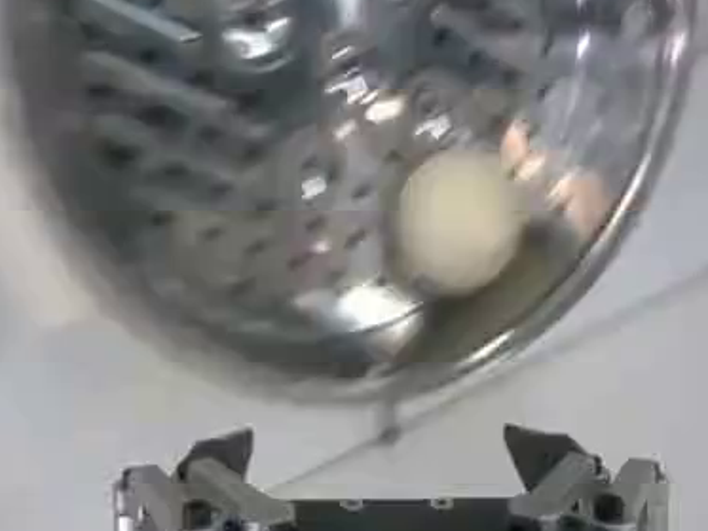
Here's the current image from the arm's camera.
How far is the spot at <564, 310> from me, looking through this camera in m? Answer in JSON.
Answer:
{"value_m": 0.307}
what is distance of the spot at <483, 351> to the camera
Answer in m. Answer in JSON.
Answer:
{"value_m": 0.299}
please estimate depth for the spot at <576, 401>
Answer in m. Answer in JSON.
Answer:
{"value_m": 0.550}
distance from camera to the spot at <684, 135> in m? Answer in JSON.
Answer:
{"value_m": 0.597}
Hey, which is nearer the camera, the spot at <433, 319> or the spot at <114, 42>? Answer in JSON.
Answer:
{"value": "spot at <114, 42>"}
